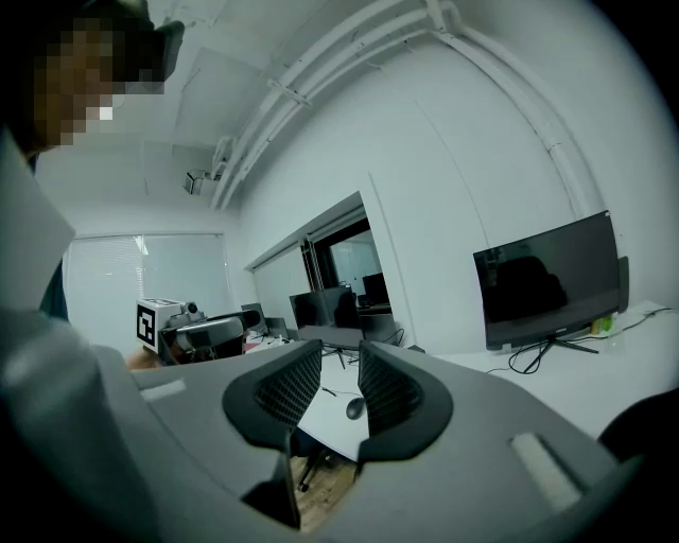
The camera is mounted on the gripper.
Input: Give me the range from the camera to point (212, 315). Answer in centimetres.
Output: 186.9 cm
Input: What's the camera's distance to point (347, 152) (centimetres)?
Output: 100.2 cm
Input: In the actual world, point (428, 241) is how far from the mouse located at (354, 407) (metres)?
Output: 0.808 m
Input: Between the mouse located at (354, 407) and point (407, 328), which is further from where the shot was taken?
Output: Point (407, 328)
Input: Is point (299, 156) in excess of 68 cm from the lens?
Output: Yes
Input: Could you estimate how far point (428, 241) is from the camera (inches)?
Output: 29.9 in
